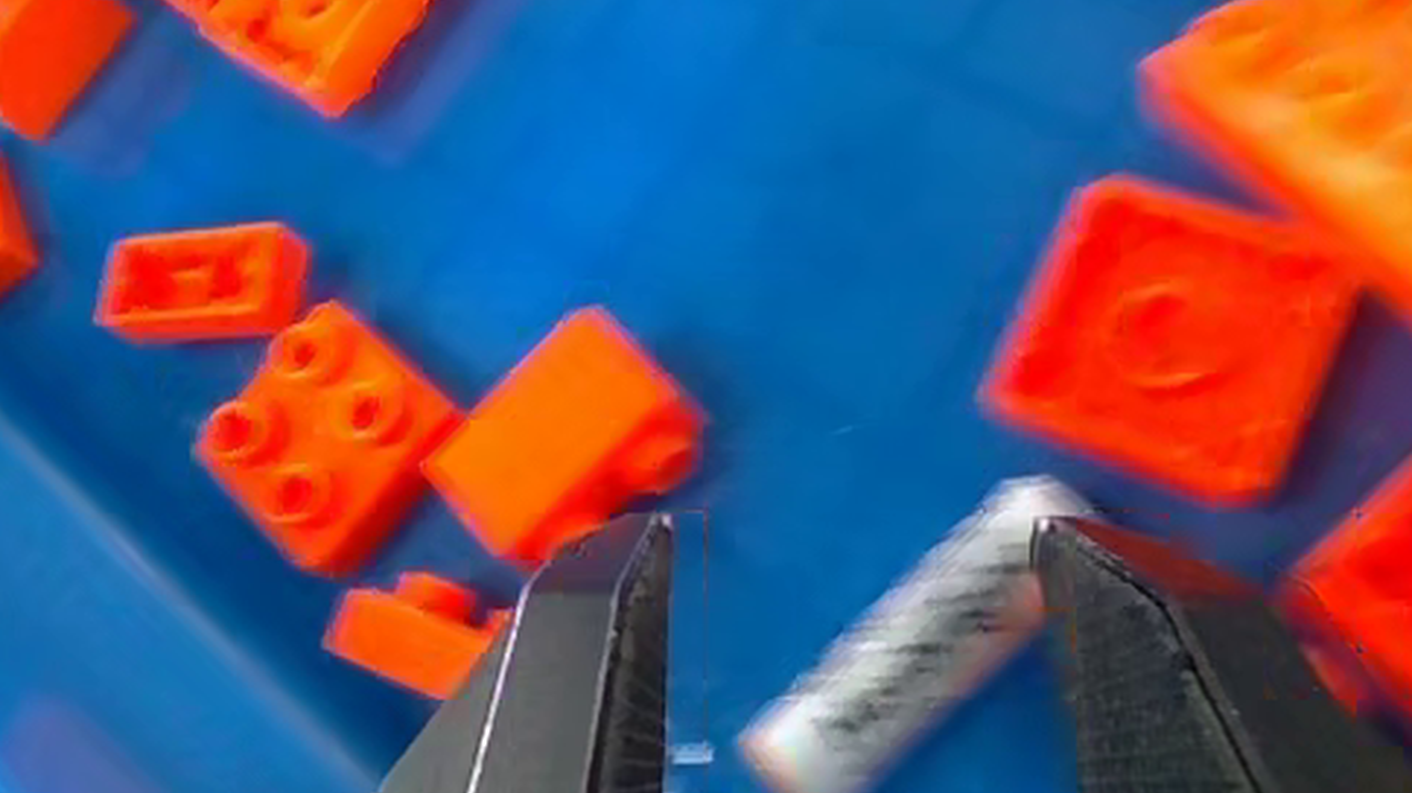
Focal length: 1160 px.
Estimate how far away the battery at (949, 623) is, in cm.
13.9
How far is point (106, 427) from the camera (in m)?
0.194
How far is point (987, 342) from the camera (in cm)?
14.8
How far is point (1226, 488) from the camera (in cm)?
12.6
